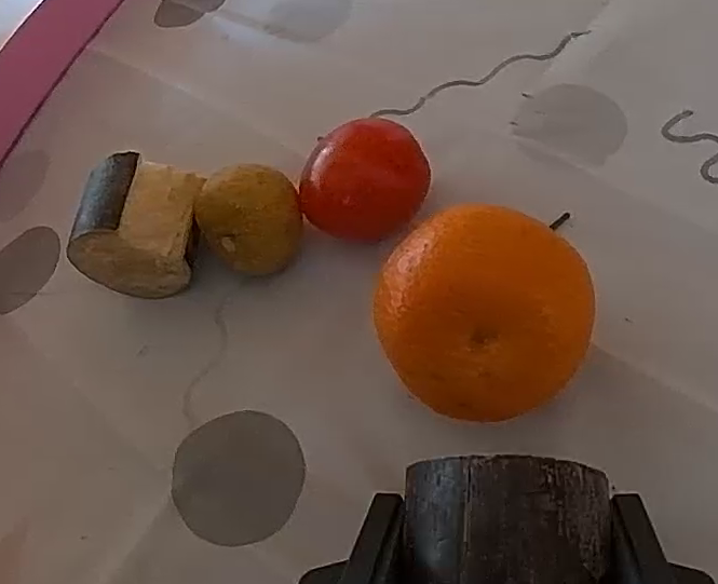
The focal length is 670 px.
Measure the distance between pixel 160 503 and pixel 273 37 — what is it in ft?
0.496

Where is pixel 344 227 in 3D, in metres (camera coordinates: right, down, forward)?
(-0.003, -0.015, 0.153)

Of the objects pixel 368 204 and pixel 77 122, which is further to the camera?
pixel 77 122

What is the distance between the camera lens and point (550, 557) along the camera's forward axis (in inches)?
3.64

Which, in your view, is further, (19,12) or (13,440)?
(19,12)

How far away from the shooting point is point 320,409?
0.142 meters

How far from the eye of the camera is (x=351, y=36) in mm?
204

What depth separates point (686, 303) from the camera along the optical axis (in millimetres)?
133

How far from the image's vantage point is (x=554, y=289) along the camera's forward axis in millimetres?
111

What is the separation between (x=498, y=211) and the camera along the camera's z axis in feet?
0.393

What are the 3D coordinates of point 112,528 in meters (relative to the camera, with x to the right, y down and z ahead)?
(-0.059, 0.052, 0.139)

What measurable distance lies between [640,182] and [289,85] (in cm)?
10.8

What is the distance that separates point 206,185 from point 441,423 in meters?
0.077

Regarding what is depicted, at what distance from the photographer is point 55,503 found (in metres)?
0.145

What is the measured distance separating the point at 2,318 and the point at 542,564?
0.542 ft

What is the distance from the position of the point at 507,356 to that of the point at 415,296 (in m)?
0.019

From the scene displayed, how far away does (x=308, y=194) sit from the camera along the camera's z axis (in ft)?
0.502

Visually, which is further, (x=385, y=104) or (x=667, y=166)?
(x=385, y=104)

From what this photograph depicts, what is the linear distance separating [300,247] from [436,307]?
5.9 centimetres

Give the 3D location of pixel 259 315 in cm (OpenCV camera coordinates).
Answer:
(-2.4, 0.5, 15.7)

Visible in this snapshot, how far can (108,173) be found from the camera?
0.499 ft

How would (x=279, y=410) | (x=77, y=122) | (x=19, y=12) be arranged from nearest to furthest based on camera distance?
(x=279, y=410), (x=77, y=122), (x=19, y=12)

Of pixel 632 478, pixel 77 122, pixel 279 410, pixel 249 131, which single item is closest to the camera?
pixel 632 478
